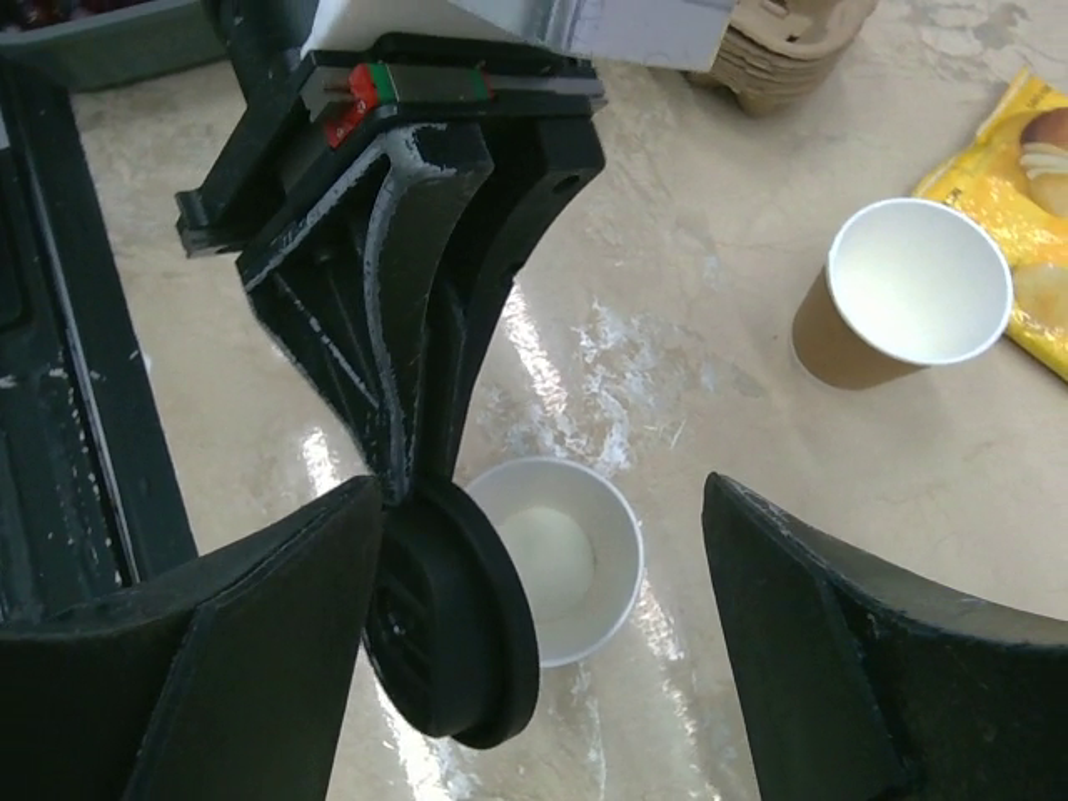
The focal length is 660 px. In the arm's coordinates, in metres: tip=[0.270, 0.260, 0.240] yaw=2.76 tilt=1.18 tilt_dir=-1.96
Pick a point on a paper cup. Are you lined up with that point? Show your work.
Paper cup: pixel (564, 524)
Going straight down, the gripper lands at: (539, 566)
Gap right in the picture ≈ 0.014 m
Gap up in the picture ≈ 0.023 m
Picture right, in the arm's axes = (cos(yaw), sin(yaw)) = (cos(2.76), sin(2.76)) = (-0.928, 0.372)
Picture up, in the arm's axes = (-sin(yaw), cos(yaw)) = (-0.372, -0.928)
Move = gap right × picture right + gap up × picture up = 0.014 × (-0.928, 0.372) + 0.023 × (-0.372, -0.928) = (-0.022, -0.016) m
Target = tip + move = (0.270, 0.260) + (-0.022, -0.016) = (0.248, 0.244) m
Distance to move = √((-0.022)² + (-0.016)²) = 0.027 m
Lined up (within 0.02 m)? 0.027 ≥ 0.02, so no
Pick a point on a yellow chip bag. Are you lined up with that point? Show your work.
Yellow chip bag: pixel (1007, 182)
Going straight down, the gripper lands at: (539, 566)
Gap right in the picture ≈ 0.289 m
Gap up in the picture ≈ 0.229 m
Picture right, in the arm's axes = (cos(yaw), sin(yaw)) = (cos(2.76), sin(2.76)) = (-0.928, 0.372)
Picture up, in the arm's axes = (-sin(yaw), cos(yaw)) = (-0.372, -0.928)
Move = gap right × picture right + gap up × picture up = 0.289 × (-0.928, 0.372) + 0.229 × (-0.372, -0.928) = (-0.353, -0.105) m
Target = tip + move = (0.270, 0.260) + (-0.353, -0.105) = (-0.083, 0.155) m
Distance to move = √((-0.353)² + (-0.105)²) = 0.368 m
Lined up (within 0.02 m)? 0.368 ≥ 0.02, so no
